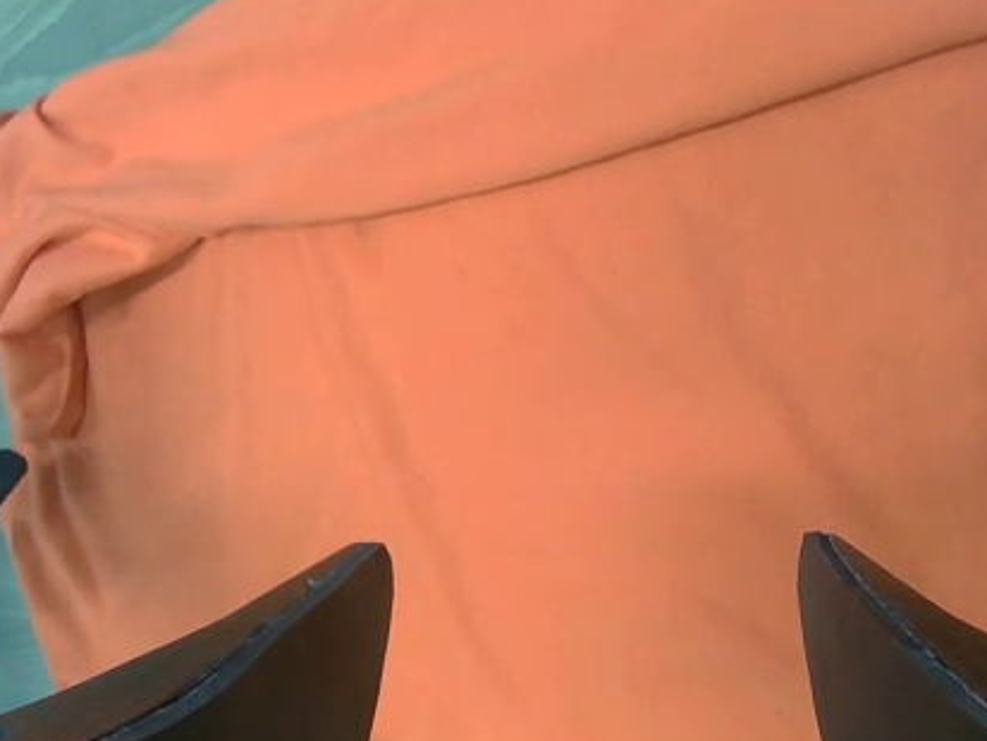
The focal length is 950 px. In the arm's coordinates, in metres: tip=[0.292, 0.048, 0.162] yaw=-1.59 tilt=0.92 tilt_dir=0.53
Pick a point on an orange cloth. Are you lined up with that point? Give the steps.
Orange cloth: pixel (612, 223)
Going straight down, the gripper lands at: (886, 449)
Gap right in the image ≈ -0.086 m
Gap up in the image ≈ 0.065 m
Image right, in the arm's axes = (cos(yaw), sin(yaw)) = (cos(-1.59), sin(-1.59)) = (-0.019, -1.000)
Image up, in the arm's axes = (-sin(yaw), cos(yaw)) = (1.000, -0.019)
Move = gap right × image right + gap up × image up = -0.086 × (-0.019, -1.000) + 0.065 × (1.000, -0.019) = (0.067, 0.085) m
New position = tip + move = (0.292, 0.048) + (0.067, 0.085) = (0.359, 0.133) m
Distance to move = √(0.067² + 0.085²) = 0.108 m
Lined up (within 0.02 m)? 0.108 ≥ 0.02, so no
